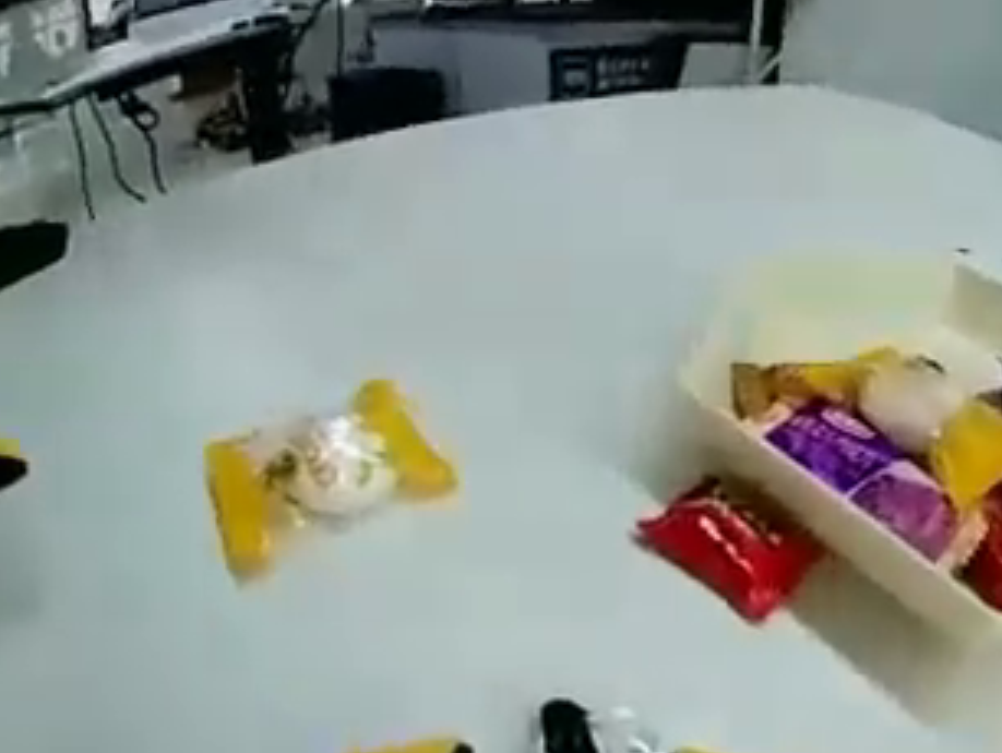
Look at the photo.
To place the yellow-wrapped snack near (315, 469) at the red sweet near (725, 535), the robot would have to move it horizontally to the right in the image.
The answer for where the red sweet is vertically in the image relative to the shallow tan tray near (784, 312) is down.
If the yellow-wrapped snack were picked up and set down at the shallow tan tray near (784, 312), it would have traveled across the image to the right.
